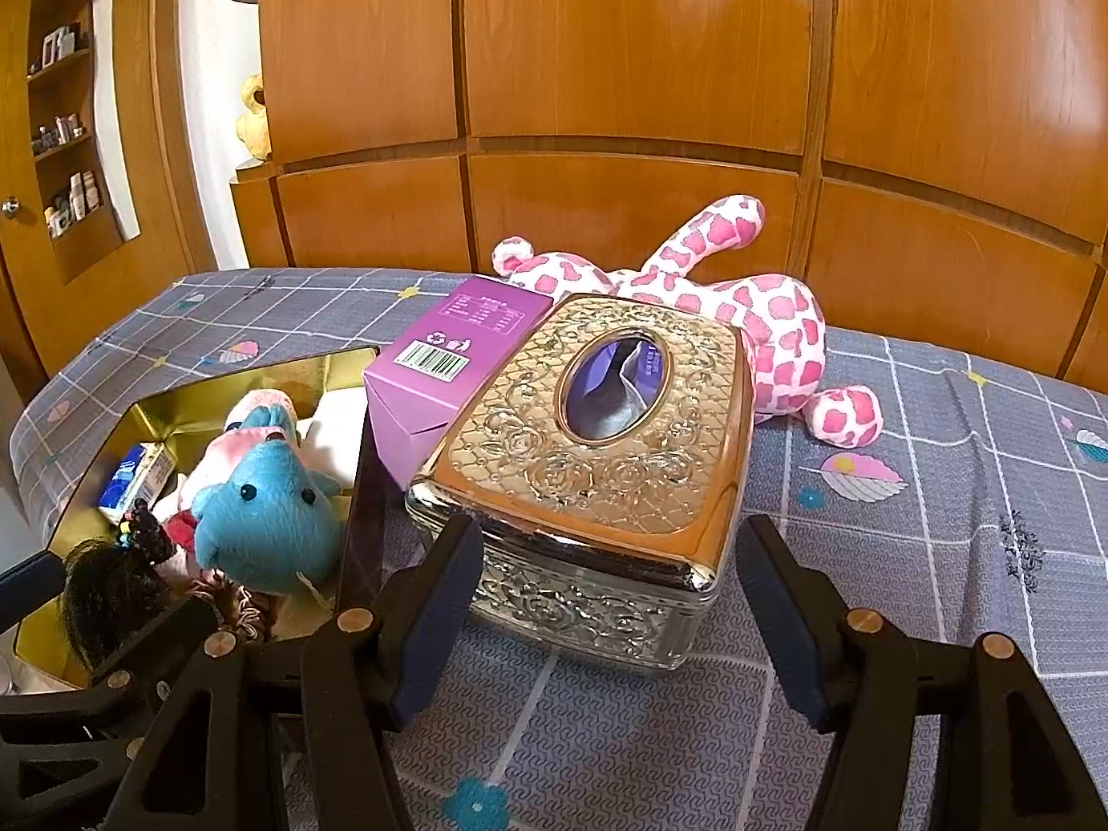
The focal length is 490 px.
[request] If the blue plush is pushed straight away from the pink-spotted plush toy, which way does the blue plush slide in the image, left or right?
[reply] left
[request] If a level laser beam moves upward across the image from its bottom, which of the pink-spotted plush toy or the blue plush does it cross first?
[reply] the blue plush
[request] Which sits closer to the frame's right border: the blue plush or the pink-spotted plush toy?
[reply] the pink-spotted plush toy
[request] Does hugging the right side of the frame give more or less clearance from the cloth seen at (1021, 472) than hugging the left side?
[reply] less
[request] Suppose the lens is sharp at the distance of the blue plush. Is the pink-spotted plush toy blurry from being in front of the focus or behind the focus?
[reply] behind the focus
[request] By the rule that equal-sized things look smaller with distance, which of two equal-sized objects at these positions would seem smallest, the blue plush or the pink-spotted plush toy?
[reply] the pink-spotted plush toy
